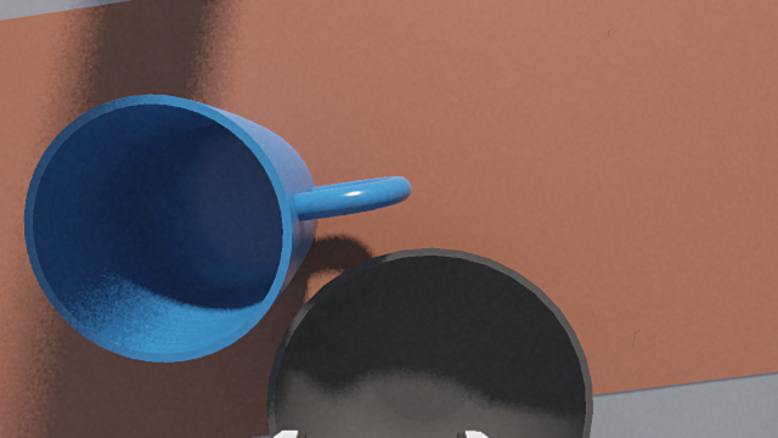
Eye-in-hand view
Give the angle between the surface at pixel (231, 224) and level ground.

0 degrees

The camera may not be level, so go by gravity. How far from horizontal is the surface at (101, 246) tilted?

88 degrees

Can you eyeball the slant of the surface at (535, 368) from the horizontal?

47 degrees

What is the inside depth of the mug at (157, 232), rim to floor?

2.9 in

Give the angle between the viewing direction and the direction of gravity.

6 degrees

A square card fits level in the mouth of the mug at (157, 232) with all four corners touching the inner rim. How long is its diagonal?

3.3 in

